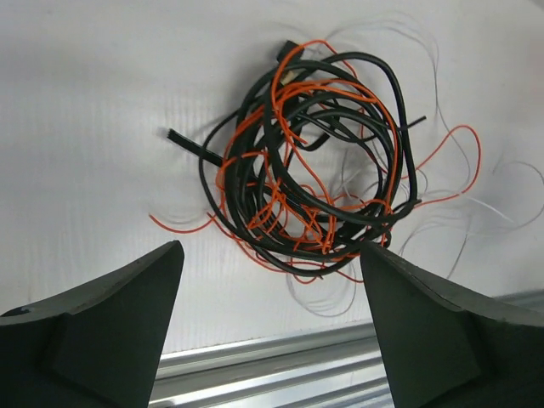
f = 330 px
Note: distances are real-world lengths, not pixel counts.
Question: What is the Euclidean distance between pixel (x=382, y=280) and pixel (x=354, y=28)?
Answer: 22.9 cm.

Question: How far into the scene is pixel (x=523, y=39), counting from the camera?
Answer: 35.6 cm.

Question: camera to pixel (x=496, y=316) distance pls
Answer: 6.5 cm.

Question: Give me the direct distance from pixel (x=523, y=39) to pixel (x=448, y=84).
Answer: 11.9 cm.

